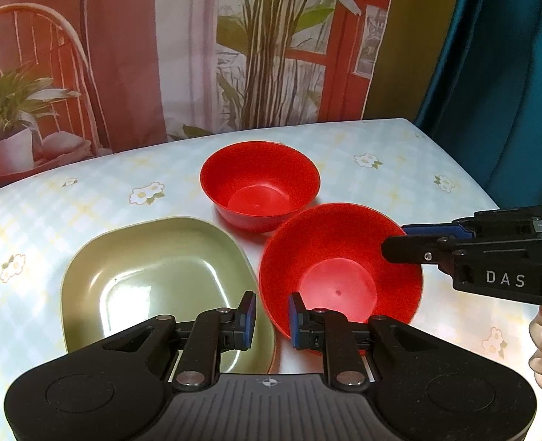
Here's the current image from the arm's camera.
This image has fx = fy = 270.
What depth would a depth sensor at the camera report for the point at (271, 433)?
Answer: The depth is 42 millimeters.
Distance, the point at (71, 146) to the point at (469, 172)?
Answer: Around 706 millimeters, point to point.
Work out how far the point at (336, 31) is from the point at (271, 433).
Answer: They're about 476 millimeters apart.
Which of these two is further from the camera: the point at (195, 291), the point at (190, 156)?
Answer: the point at (190, 156)
Work out how far the point at (190, 156) is from the point at (195, 291).
Answer: It's about 202 millimeters.
